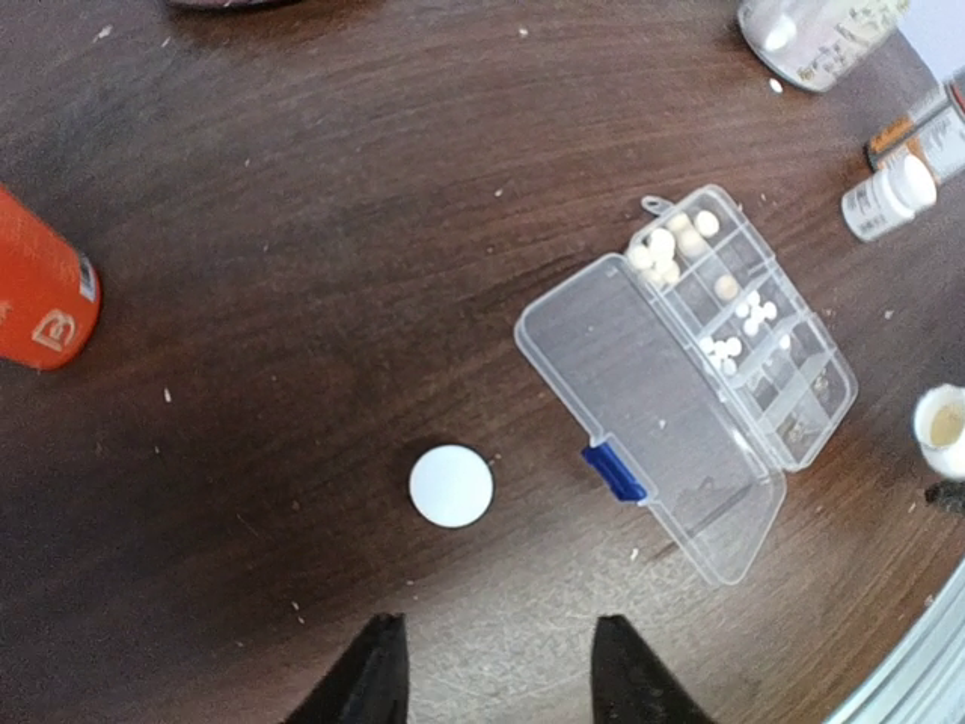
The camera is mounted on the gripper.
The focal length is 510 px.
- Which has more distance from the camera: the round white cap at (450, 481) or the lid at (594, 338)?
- It's the lid.
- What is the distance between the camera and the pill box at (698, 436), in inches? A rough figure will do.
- It's roughly 8 inches from the lens.
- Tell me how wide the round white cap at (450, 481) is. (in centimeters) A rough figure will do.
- My estimate is 3 centimeters.
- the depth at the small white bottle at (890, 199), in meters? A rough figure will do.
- 0.22 meters from the camera.
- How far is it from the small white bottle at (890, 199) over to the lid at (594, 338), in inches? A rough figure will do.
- roughly 8 inches
